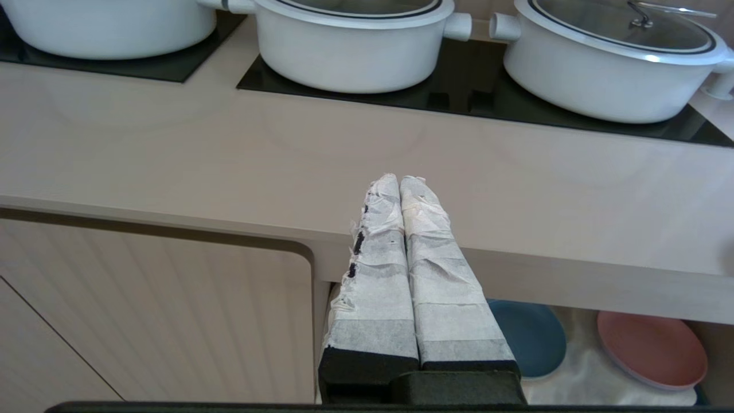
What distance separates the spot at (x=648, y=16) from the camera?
I'd estimate 0.683 metres.
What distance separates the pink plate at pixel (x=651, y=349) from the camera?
I'd estimate 0.763 metres.
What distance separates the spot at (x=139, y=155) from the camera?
I'd estimate 0.432 metres.
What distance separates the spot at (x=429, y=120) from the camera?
I'd estimate 0.553 metres.
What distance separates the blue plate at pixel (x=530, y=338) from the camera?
I'd estimate 0.775 metres.
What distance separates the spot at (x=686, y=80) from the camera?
I'd estimate 0.553 metres.
